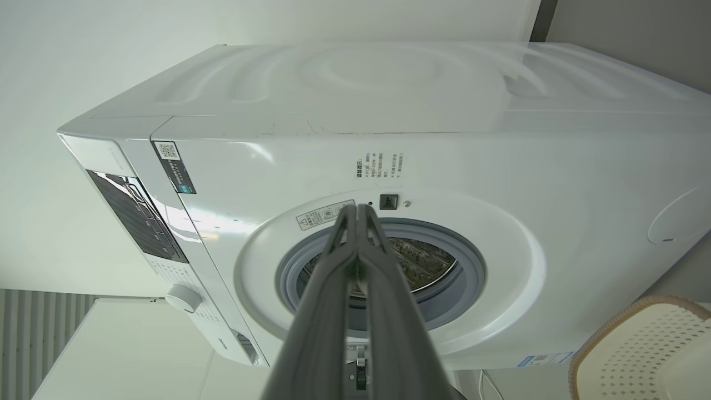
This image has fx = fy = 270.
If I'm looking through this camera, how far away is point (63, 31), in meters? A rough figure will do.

Around 0.68 m

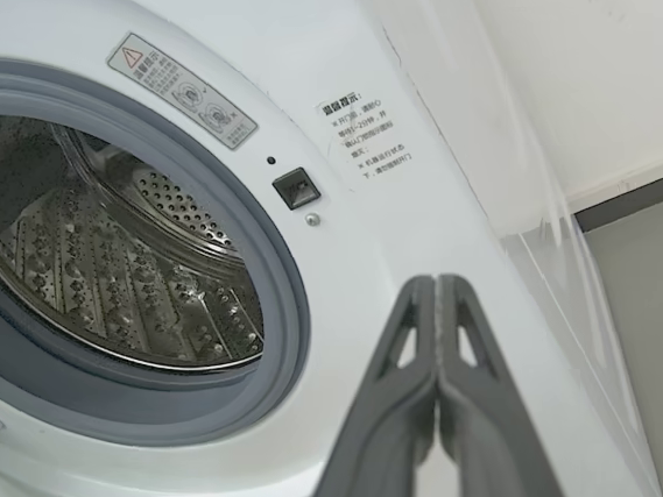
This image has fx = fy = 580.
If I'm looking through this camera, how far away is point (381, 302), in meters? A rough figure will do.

Around 0.38 m

